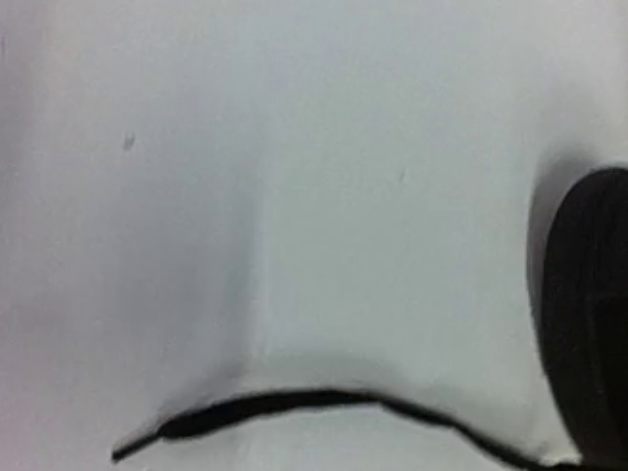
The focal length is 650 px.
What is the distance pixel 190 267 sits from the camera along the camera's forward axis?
23.0 cm

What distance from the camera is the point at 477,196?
27.5 cm

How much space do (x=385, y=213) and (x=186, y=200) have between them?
7.9 centimetres

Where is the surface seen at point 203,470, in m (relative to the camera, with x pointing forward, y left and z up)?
(0.218, 0.040, -0.082)

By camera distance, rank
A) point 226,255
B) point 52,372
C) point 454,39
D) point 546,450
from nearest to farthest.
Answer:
1. point 52,372
2. point 226,255
3. point 546,450
4. point 454,39

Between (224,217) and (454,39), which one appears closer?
(224,217)

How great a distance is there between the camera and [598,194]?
271 mm

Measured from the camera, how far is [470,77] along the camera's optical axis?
286 mm

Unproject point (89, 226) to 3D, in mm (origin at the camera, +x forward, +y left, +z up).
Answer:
(221, 79, 2)

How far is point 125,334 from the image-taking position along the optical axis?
218mm

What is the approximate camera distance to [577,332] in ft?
0.832

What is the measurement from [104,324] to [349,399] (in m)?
0.093

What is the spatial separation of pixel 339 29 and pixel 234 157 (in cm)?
7.5

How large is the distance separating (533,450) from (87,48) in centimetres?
24.5

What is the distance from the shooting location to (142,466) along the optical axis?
21.1 centimetres

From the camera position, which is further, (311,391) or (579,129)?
(579,129)

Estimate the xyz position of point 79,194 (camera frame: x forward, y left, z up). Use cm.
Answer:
(22.2, 8.4, 1.3)

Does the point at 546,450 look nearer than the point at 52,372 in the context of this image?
No

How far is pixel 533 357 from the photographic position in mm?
269

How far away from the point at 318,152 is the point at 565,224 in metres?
0.112

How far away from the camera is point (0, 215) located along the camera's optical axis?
211 mm

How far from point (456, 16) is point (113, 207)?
0.180 m

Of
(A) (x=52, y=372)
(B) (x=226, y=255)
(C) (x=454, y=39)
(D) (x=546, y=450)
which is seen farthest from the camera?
(C) (x=454, y=39)
